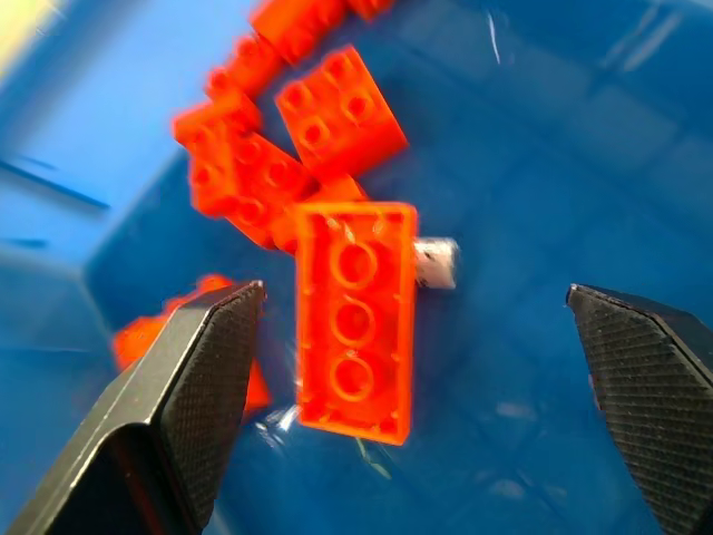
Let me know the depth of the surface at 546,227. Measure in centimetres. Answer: 12.5 centimetres
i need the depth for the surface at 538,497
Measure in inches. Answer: 4.4 inches
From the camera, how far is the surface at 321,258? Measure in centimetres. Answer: 12.1 centimetres
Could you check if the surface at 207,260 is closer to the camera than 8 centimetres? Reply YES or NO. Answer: NO
